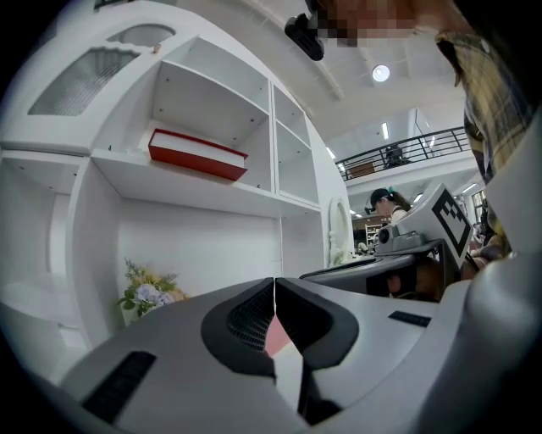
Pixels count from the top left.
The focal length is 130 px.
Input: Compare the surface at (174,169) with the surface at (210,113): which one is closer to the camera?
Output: surface at (174,169)
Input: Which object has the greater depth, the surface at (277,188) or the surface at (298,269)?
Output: surface at (298,269)
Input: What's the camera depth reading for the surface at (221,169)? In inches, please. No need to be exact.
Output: 9
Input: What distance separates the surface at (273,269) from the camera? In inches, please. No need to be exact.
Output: 24
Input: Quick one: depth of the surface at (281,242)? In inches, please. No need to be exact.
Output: 26
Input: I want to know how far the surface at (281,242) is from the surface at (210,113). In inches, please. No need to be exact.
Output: 26
